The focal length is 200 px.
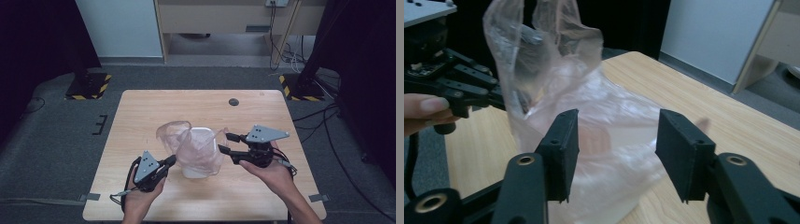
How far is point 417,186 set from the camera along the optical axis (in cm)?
103.3

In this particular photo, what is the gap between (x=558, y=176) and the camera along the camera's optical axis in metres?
0.072

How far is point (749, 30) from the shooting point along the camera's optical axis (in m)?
1.255

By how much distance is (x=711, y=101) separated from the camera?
1.594 ft

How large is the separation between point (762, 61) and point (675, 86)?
4.482ft

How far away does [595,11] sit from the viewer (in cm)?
151.9

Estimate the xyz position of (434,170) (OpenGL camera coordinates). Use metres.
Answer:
(-0.920, -0.322, -1.115)

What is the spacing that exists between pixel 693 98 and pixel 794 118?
127.3 cm

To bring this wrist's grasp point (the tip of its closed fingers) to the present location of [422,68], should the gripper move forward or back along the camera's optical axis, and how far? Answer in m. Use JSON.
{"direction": "forward", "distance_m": 0.091}

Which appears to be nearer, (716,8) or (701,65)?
(716,8)

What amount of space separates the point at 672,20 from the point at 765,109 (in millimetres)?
954

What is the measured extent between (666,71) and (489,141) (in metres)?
0.496

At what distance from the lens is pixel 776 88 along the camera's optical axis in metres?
1.526

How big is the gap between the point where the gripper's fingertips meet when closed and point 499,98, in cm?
17.4

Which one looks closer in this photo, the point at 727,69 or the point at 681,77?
the point at 681,77

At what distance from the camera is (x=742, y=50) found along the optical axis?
133.3 cm

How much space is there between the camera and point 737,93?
148.7cm

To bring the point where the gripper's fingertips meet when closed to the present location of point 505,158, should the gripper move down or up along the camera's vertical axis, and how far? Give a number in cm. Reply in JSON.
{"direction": "down", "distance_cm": 7.6}

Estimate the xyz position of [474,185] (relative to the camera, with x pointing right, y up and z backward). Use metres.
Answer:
(-0.207, -0.119, -0.329)

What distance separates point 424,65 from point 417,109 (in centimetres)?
4.6

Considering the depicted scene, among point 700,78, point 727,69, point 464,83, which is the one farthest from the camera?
point 700,78

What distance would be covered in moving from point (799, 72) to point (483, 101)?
2.108 metres

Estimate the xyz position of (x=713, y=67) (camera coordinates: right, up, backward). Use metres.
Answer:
(0.862, 0.343, -1.543)

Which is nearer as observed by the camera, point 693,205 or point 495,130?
point 693,205

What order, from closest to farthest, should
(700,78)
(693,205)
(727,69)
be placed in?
(693,205)
(727,69)
(700,78)

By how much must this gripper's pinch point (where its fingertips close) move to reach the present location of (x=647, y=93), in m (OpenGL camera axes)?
(0.108, 0.056, -0.403)

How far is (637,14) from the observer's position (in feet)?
4.776
